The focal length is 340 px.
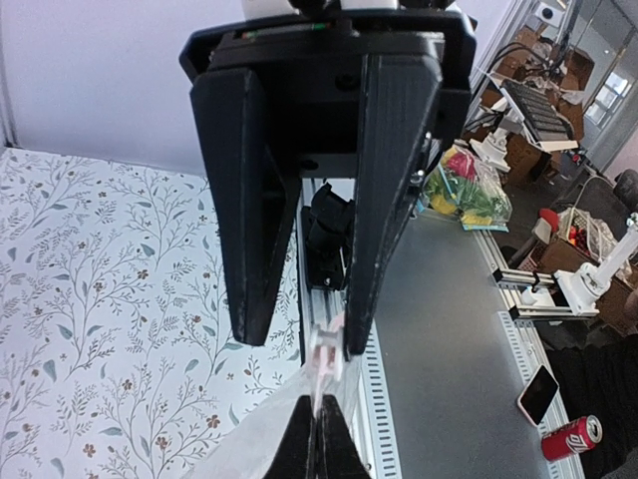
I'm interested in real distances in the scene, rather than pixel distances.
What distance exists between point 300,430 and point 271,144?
8.6 centimetres

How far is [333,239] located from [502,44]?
52.8 cm

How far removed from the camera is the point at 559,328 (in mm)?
760

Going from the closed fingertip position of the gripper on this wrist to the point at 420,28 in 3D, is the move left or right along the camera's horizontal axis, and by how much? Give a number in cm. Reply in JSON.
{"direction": "right", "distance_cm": 3.3}

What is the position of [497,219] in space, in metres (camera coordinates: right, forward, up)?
(0.489, 0.823, 0.043)

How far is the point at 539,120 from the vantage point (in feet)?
1.880

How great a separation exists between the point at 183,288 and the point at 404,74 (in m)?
0.491

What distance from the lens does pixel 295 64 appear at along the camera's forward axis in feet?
0.295

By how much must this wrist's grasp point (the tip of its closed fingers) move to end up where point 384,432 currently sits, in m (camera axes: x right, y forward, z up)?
(0.100, 0.339, -0.236)

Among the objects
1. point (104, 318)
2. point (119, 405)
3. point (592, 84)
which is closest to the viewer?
point (119, 405)

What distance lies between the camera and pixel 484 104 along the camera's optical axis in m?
0.684

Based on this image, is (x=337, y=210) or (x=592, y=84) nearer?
(x=337, y=210)

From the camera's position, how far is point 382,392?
47.9 cm

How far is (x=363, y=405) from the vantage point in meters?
0.456

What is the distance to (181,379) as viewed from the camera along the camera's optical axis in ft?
1.322

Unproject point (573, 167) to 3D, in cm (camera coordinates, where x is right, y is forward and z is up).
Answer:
(356.8, 370.5, 93.9)

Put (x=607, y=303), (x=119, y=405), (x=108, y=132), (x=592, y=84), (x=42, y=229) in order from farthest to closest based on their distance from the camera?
(x=592, y=84) → (x=607, y=303) → (x=108, y=132) → (x=42, y=229) → (x=119, y=405)

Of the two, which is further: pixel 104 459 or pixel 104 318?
pixel 104 318

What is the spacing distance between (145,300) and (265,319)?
43.8cm

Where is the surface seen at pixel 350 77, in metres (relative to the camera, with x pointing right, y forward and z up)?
(0.010, 0.094, 0.047)

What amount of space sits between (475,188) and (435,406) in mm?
524

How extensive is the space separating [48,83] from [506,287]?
1171mm

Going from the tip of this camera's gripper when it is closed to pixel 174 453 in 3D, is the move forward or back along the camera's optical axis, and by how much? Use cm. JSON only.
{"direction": "forward", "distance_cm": 24.0}

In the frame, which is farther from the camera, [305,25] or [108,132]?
[108,132]

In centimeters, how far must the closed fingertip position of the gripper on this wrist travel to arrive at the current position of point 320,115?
9.9

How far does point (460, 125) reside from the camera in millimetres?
126

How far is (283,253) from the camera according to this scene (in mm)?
121
